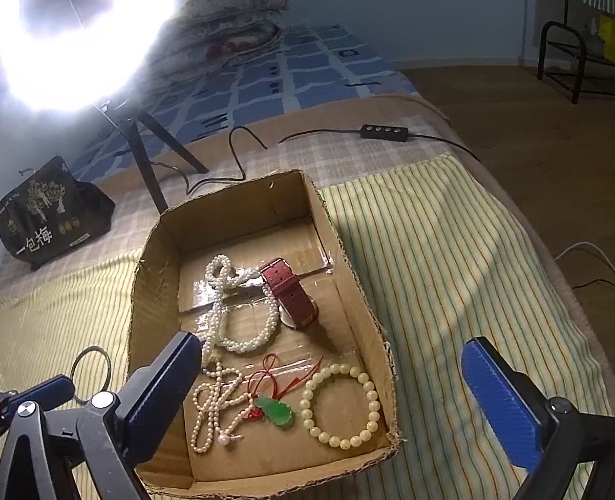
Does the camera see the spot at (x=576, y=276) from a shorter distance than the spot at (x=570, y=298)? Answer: nope
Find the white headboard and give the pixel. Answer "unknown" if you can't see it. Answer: unknown
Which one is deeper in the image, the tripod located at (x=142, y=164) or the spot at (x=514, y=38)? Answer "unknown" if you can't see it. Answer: the spot at (x=514, y=38)
